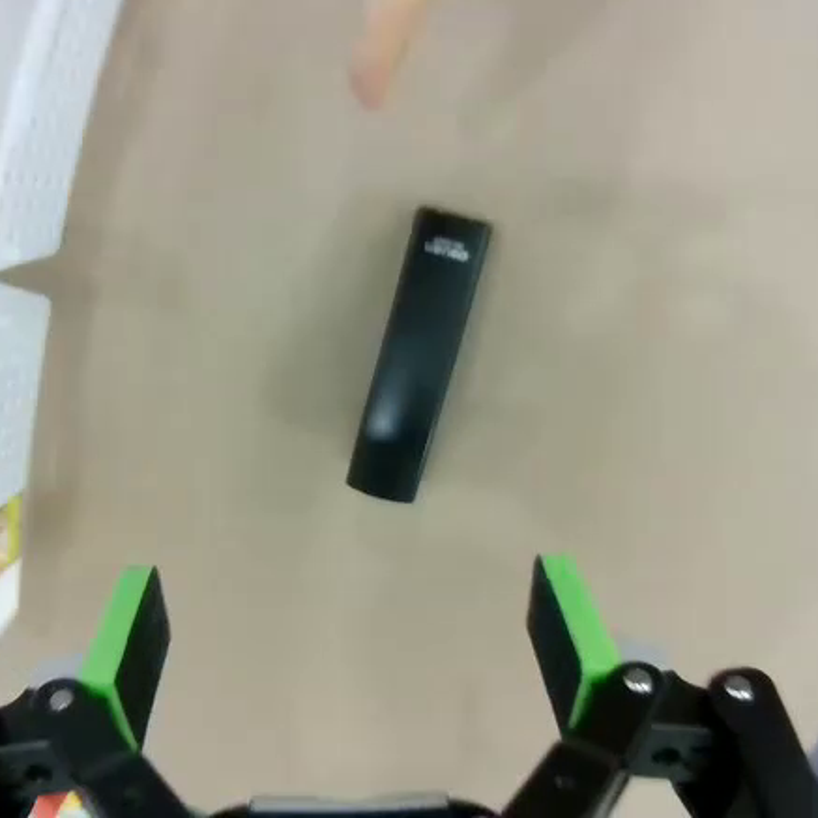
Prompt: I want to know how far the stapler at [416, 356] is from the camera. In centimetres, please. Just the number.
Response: 24.7

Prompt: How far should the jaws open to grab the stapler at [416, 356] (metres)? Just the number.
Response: 0.027

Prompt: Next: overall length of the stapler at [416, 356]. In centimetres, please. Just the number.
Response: 10.9

